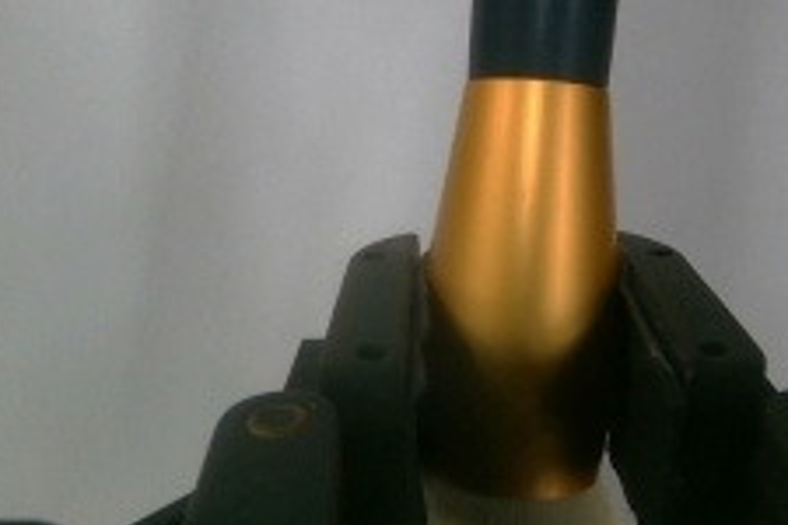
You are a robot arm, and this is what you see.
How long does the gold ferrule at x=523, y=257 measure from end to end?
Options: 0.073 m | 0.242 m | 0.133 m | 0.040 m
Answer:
0.040 m
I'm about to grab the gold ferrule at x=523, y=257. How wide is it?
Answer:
0.019 m.
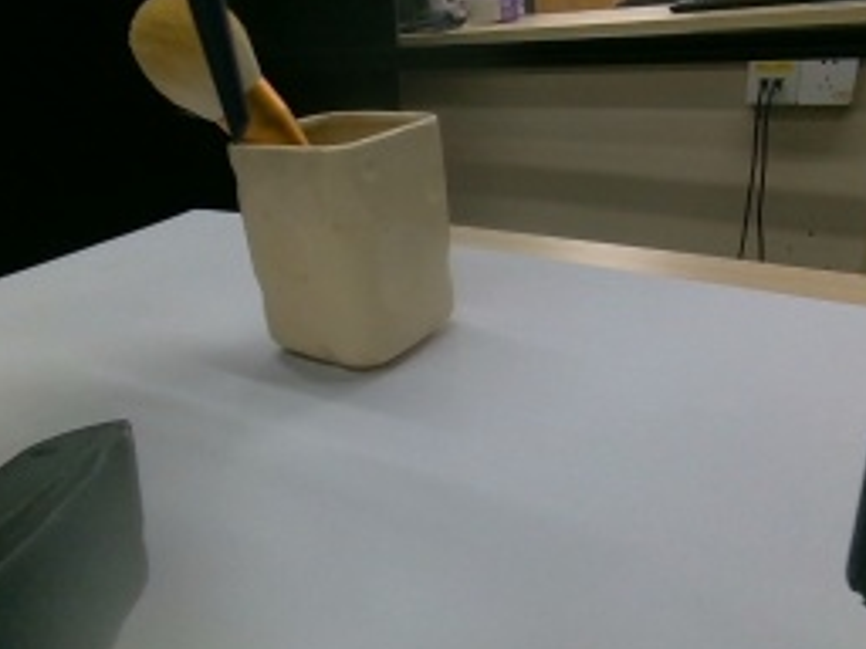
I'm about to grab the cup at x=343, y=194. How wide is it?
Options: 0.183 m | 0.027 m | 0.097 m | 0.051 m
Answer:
0.097 m
